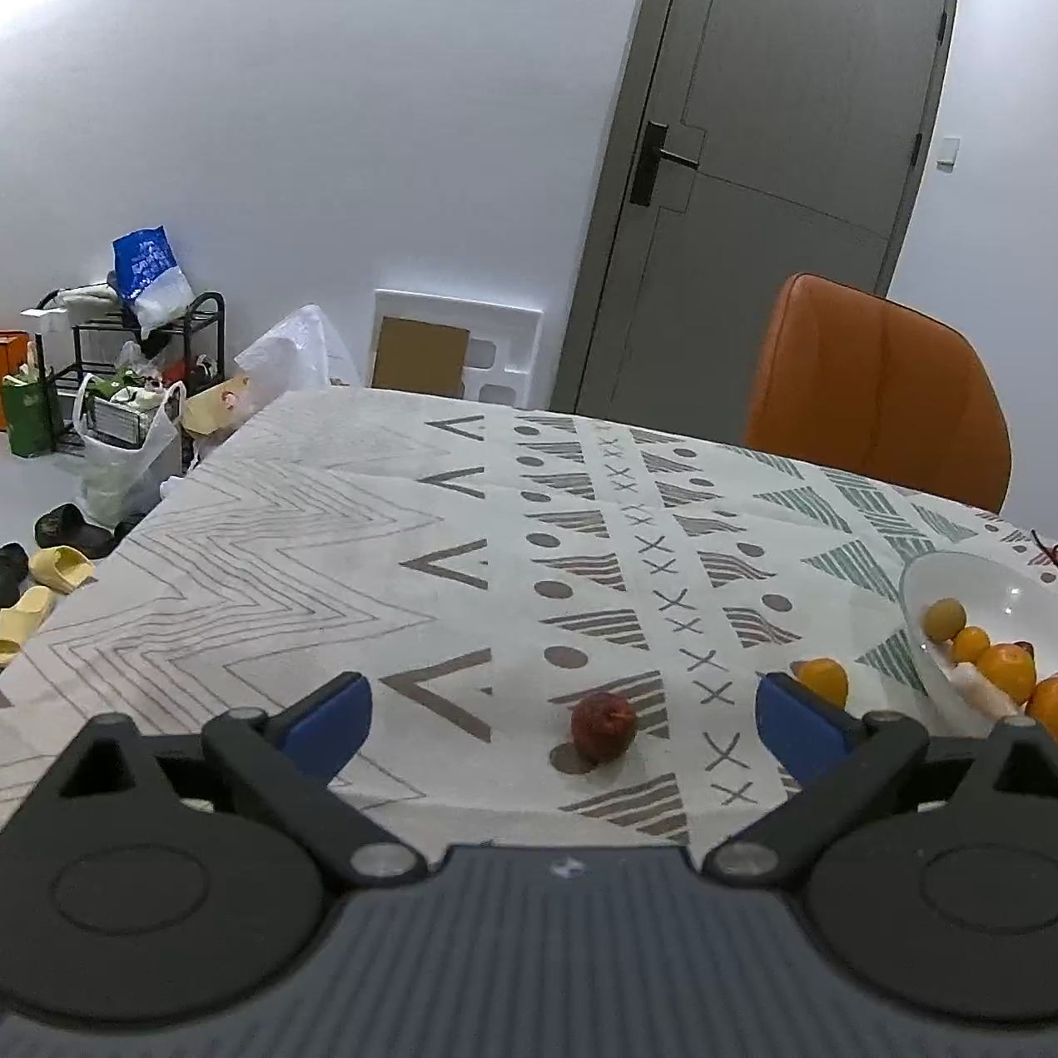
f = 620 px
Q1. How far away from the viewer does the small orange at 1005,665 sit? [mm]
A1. About 265 millimeters.

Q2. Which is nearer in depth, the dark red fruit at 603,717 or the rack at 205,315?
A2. The dark red fruit is closest.

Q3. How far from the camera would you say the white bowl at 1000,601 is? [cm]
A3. 34.2 centimeters, roughly.

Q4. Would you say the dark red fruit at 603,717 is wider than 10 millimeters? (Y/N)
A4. Y.

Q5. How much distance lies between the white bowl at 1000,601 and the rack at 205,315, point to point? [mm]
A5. Around 1859 millimeters.

